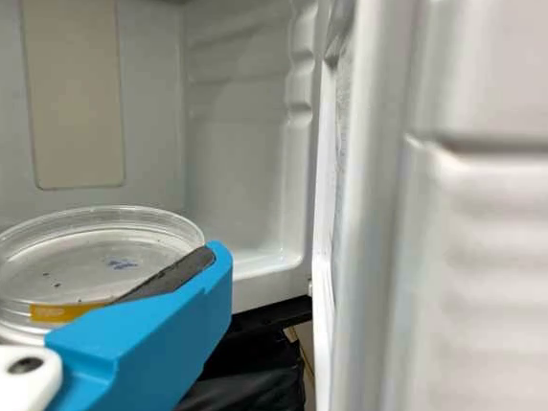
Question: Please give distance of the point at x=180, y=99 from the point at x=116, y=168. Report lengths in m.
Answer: 0.12 meters

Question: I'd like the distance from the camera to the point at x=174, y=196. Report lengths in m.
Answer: 0.56 meters

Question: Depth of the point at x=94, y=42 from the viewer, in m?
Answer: 0.46 meters

